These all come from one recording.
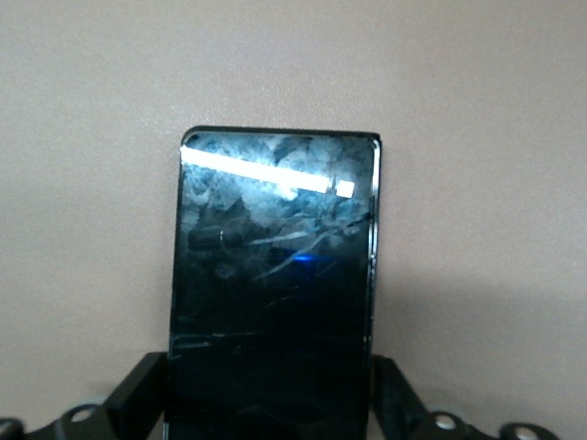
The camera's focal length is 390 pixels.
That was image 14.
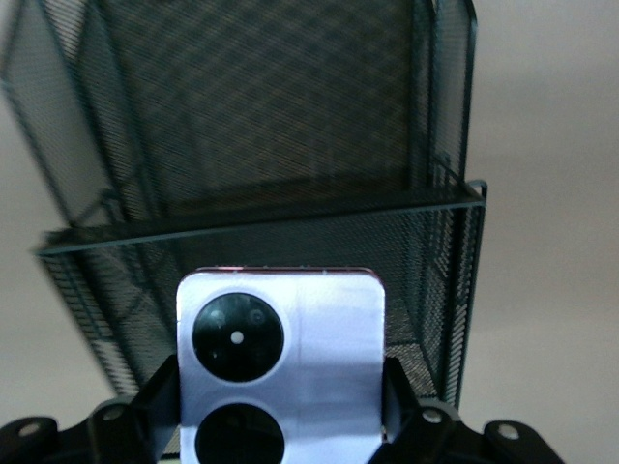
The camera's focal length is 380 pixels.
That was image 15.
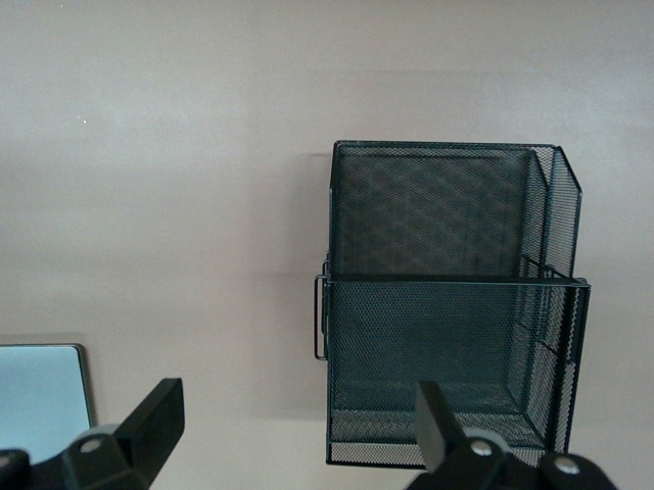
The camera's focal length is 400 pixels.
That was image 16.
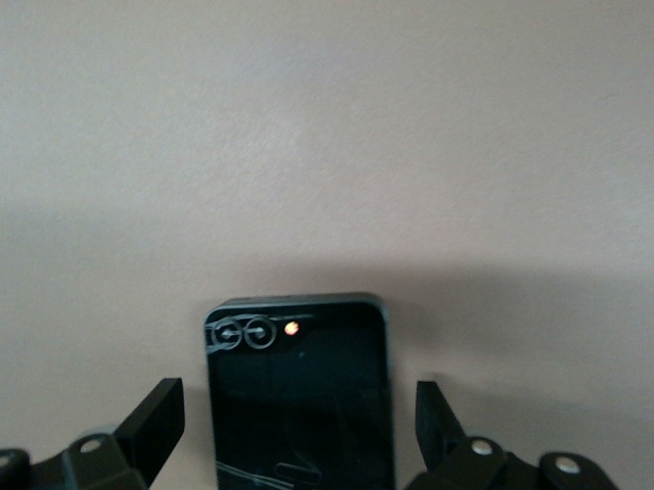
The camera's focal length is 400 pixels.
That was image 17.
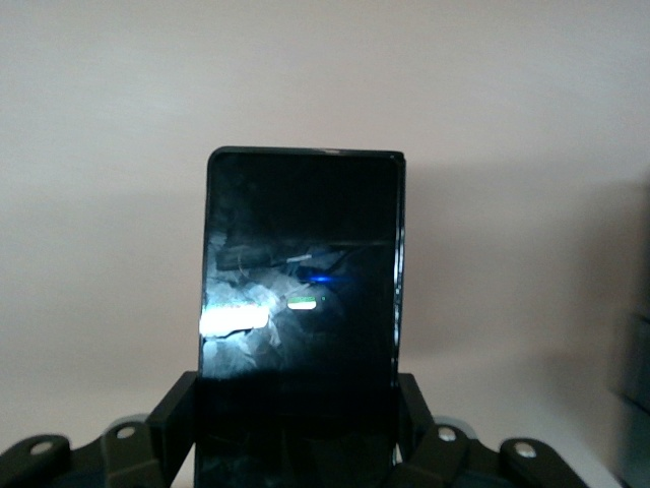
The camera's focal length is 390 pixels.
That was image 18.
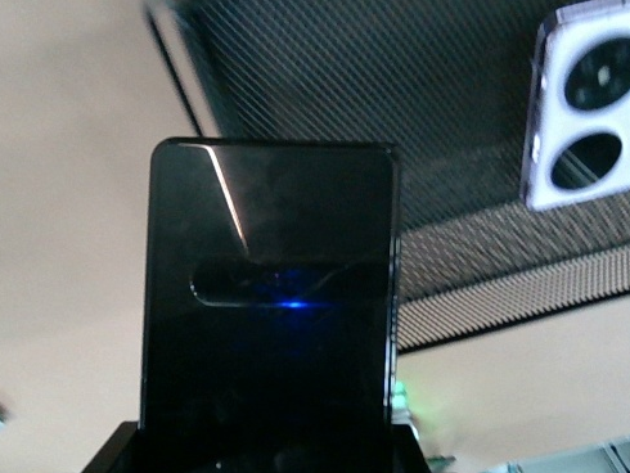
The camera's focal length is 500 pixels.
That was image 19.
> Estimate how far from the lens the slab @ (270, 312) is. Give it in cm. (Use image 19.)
14.2 cm.
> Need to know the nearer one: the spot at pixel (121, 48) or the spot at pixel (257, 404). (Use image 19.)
The spot at pixel (257, 404).
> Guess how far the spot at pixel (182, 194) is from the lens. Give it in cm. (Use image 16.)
51.8 cm.
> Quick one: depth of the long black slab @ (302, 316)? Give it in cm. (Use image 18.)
14.2 cm.
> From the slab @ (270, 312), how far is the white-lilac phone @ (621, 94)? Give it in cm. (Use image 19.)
17.0 cm.
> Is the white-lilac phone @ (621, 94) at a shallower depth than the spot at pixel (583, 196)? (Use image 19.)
Yes.
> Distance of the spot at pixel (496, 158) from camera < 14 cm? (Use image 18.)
No.
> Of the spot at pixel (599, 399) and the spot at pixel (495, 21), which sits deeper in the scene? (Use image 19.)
The spot at pixel (599, 399).
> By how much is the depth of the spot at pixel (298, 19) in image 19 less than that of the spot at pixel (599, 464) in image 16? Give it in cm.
35.7 cm.
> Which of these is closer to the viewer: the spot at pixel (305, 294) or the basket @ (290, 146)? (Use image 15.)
The spot at pixel (305, 294).
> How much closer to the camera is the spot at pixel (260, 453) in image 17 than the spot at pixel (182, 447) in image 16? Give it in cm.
43.2 cm.
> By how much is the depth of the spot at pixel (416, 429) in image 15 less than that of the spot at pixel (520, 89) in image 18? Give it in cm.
20.5 cm.
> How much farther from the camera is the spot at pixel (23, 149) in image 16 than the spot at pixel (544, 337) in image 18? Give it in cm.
15.0 cm.
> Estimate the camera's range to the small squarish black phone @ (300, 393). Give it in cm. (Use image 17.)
15.3 cm.
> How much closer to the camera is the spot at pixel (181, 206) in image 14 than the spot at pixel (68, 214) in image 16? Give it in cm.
39.0 cm.
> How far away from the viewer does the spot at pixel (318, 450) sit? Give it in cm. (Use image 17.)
15.3 cm.
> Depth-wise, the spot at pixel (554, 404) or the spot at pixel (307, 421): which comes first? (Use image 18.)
The spot at pixel (307, 421).
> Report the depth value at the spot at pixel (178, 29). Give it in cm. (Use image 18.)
28.3 cm.
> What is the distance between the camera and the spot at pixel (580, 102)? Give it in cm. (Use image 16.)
48.1 cm.
